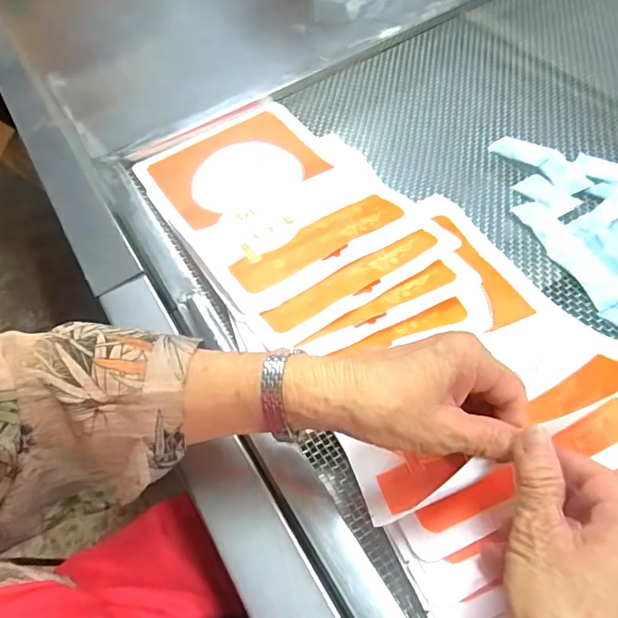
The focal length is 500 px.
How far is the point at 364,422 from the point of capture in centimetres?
26.6

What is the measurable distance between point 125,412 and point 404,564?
0.627 feet

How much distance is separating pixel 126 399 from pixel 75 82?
764 mm

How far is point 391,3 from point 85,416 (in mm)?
841

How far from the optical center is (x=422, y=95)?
74.1 centimetres

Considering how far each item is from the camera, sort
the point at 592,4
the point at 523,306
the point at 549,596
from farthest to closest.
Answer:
the point at 592,4 → the point at 523,306 → the point at 549,596

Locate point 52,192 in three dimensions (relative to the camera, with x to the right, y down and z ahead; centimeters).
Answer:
(-28.7, -13.0, 56.2)

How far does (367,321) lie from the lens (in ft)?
1.293

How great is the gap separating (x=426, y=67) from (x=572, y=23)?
0.947 feet

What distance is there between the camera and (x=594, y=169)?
1.692 ft

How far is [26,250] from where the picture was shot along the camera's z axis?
1.653 metres

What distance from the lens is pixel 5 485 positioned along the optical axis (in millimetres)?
280

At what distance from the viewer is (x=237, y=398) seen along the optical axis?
275 millimetres

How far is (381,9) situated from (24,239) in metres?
1.364

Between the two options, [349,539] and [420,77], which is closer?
[349,539]

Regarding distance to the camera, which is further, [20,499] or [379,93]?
[379,93]

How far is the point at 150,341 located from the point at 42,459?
9.5cm

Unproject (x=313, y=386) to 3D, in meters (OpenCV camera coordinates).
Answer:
(0.002, 0.041, 0.268)

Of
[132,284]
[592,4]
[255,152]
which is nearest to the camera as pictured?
[132,284]

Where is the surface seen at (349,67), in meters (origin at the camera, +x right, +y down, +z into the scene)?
(0.054, -0.322, 0.668)

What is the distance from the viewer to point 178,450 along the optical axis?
304 mm

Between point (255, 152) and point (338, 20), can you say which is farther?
point (338, 20)

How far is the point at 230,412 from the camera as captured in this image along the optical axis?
0.919 feet
